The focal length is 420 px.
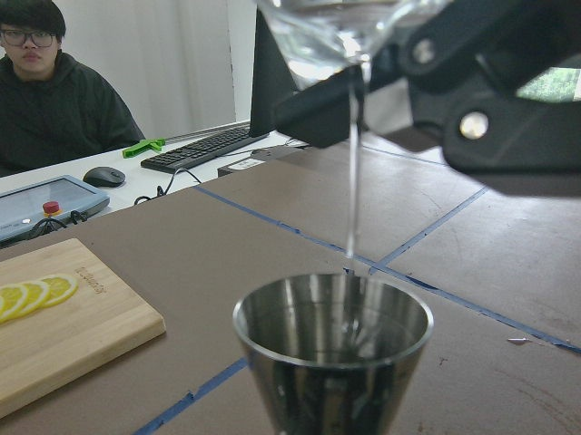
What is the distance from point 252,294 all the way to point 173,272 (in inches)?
12.97

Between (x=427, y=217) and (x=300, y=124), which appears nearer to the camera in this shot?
(x=300, y=124)

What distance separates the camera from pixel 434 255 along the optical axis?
1.750 ft

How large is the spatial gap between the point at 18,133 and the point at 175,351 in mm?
1378

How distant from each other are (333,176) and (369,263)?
308 millimetres

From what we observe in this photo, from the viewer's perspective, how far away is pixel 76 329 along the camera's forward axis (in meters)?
0.394

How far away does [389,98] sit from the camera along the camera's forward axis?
0.301ft

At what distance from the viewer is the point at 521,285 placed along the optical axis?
1.538 ft

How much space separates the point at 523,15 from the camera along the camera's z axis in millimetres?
77

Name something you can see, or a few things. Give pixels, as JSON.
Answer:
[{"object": "conical steel jigger", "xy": [334, 350]}]

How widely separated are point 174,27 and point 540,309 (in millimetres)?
2454

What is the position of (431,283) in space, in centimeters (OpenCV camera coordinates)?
(15.9, 7.2, 47.8)

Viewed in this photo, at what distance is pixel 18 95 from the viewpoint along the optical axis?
1.389 metres

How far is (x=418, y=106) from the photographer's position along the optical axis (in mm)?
87

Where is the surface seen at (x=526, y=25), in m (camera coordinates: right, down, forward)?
(0.044, -0.036, 0.078)

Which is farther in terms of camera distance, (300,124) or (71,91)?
(71,91)

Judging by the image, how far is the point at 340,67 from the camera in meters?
0.099

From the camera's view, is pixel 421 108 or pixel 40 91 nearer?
pixel 421 108
